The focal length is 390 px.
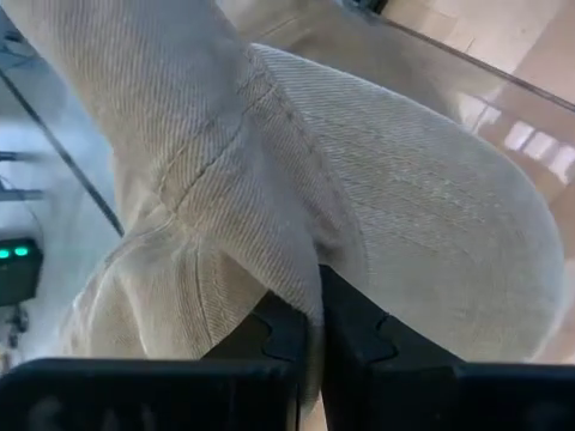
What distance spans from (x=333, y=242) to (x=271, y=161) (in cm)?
3.0

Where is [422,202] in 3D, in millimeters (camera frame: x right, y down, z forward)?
(44, -4, 128)

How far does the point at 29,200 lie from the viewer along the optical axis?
2.88 m

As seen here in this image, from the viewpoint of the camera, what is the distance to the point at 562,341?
229 mm

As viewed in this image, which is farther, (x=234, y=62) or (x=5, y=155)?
(x=5, y=155)

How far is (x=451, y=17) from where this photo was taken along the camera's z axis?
252 mm

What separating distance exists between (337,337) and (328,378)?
0.02 metres

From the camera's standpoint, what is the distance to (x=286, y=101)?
0.10m

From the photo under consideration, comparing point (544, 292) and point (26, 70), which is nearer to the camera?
point (544, 292)

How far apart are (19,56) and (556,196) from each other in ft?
11.00

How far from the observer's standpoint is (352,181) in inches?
4.74

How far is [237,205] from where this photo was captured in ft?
0.28

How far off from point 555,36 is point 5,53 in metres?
3.28

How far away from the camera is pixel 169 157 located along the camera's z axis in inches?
3.45

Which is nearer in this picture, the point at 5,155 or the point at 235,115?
the point at 235,115

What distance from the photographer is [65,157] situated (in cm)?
254.1

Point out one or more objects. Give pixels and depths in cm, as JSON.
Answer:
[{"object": "beige cap", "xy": [364, 205], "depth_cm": 12.3}]

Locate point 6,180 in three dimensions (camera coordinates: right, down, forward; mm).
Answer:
(-2383, -300, 3158)
